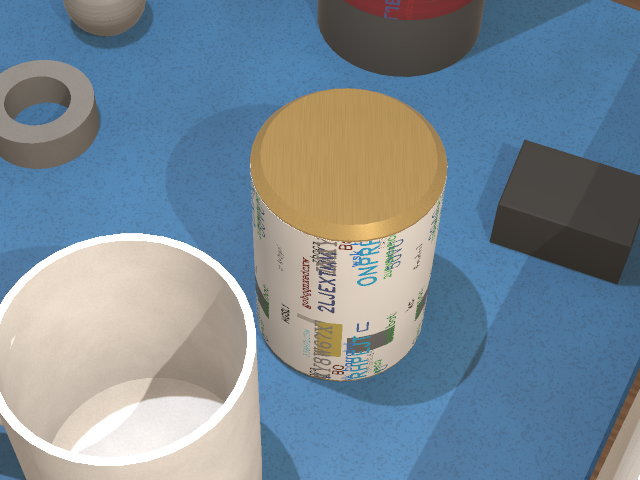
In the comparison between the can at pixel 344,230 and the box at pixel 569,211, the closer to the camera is the can.
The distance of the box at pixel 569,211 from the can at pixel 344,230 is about 14.7 centimeters.
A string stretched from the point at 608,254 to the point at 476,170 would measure 8.4 centimeters.
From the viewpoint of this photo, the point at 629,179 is 54.6 centimeters away.
